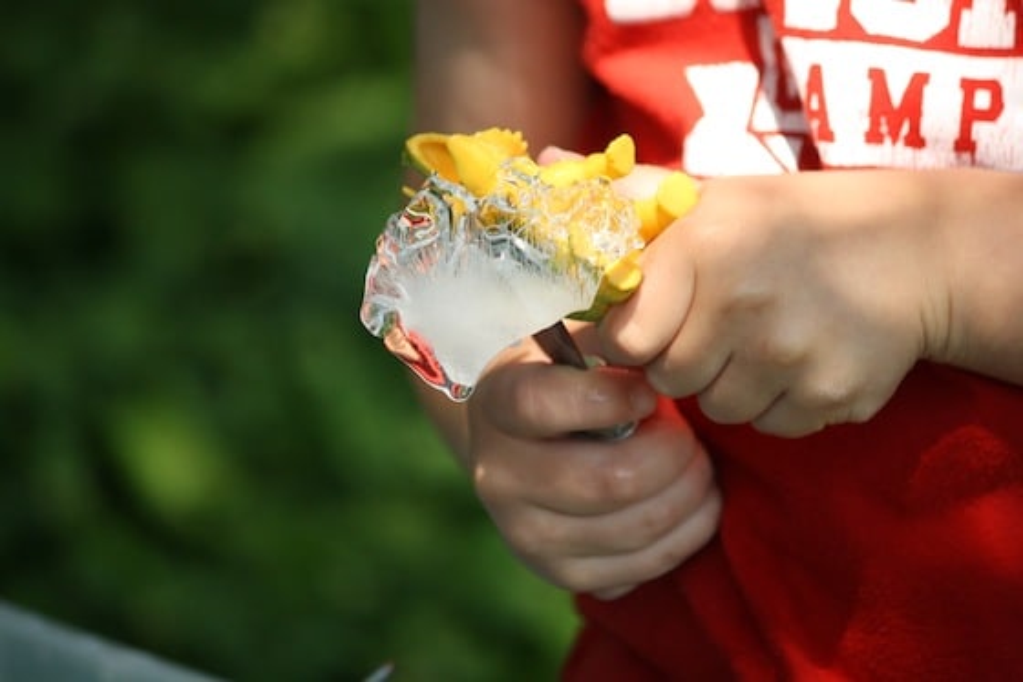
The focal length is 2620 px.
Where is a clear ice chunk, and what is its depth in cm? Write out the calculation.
Position in the image: (488, 271)
Edge pixels: (371, 330), (623, 202)
Size in pixels = sqrt((623 - 371)^2 + (330 - 202)^2) = 283 px
True size: about 6.0 cm
Depth = focal length * true size / size in pixels = 2620 * 6.0 / 283 = 55.5 cm
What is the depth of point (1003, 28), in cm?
60.0
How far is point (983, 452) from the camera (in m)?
0.605
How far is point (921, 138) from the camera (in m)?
0.611
